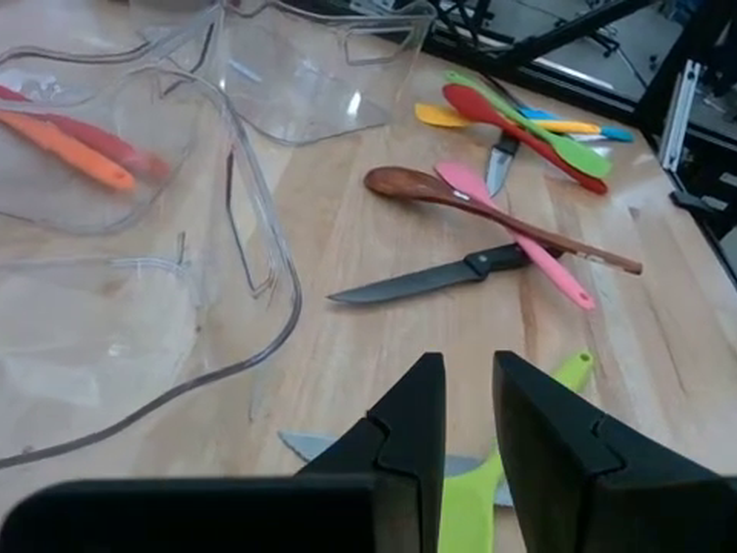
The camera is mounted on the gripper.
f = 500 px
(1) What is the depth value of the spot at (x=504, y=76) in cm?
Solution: 67.3 centimetres
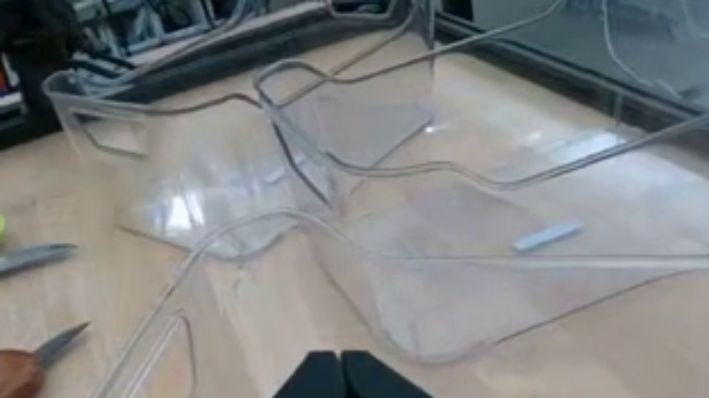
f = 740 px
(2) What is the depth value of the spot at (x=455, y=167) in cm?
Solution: 50.5 centimetres
